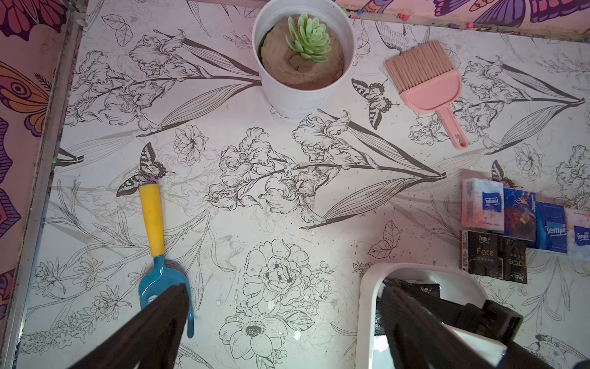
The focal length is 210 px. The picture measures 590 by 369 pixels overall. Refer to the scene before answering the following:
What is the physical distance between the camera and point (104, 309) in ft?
0.994

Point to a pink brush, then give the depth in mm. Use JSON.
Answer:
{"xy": [428, 86], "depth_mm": 382}

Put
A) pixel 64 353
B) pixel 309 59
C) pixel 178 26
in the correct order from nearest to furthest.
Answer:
pixel 309 59
pixel 64 353
pixel 178 26

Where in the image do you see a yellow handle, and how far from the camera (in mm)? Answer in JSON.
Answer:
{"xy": [153, 223], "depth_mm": 308}

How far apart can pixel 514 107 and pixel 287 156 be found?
1.457 ft

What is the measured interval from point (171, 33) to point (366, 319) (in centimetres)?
53.5

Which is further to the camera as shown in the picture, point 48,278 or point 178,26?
point 178,26

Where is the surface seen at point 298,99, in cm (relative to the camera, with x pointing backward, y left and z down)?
(-26.3, -1.4, -9.8)

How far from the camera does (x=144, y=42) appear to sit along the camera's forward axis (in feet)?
1.208

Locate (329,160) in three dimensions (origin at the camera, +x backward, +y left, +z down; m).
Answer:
(-0.357, -0.073, -0.033)

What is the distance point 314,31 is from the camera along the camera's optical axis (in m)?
0.249

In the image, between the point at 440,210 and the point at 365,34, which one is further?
the point at 365,34

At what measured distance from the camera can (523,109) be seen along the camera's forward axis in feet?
1.290

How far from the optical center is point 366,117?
0.372m

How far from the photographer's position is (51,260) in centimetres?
30.8

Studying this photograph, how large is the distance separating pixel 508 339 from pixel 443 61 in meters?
0.409

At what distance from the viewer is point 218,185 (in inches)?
13.38

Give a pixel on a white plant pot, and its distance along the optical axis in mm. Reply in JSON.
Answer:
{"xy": [302, 57], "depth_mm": 262}

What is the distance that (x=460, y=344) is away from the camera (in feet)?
0.206

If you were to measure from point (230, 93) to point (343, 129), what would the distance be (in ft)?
0.679
